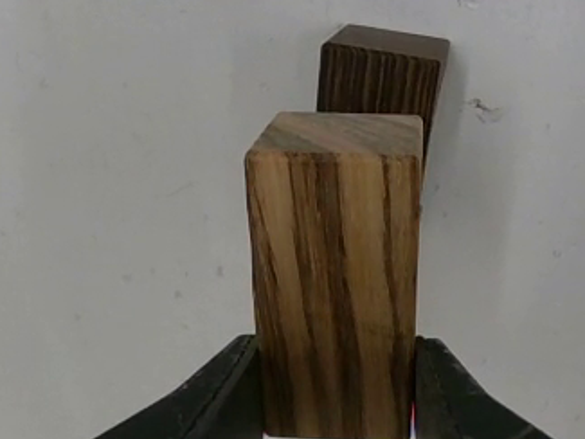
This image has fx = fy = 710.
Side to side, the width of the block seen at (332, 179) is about 29mm.
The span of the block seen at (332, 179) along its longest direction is 65mm.
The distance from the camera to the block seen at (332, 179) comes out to 119mm.
